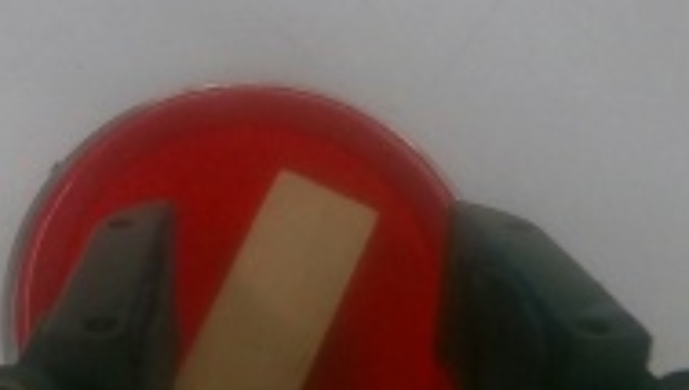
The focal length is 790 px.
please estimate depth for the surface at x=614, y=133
roughly 0.164 m
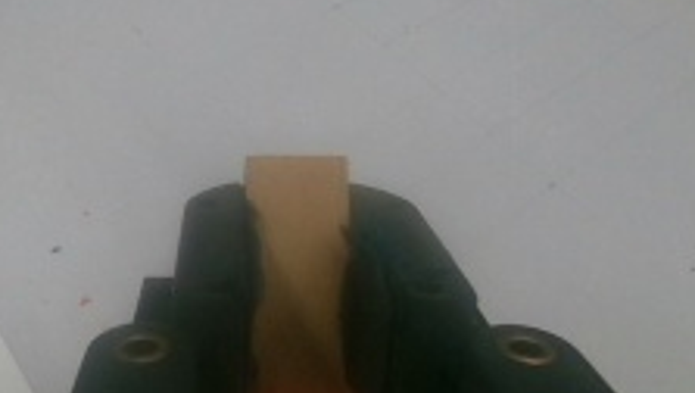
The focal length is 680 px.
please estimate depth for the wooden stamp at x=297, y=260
roughly 0.100 m
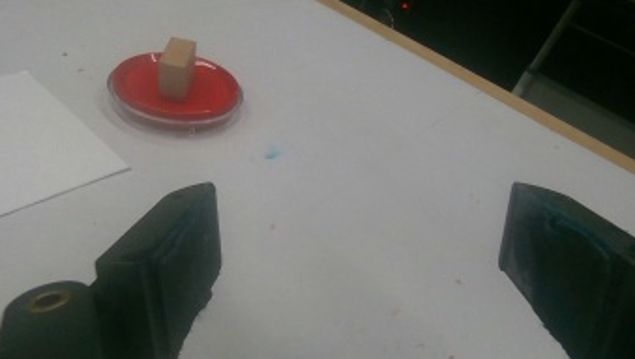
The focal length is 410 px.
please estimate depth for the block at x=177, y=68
roughly 0.231 m
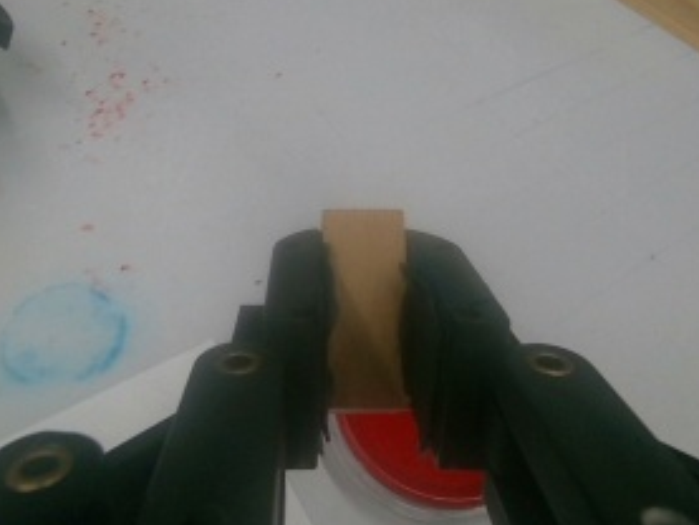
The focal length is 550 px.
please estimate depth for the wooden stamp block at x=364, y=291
roughly 0.101 m
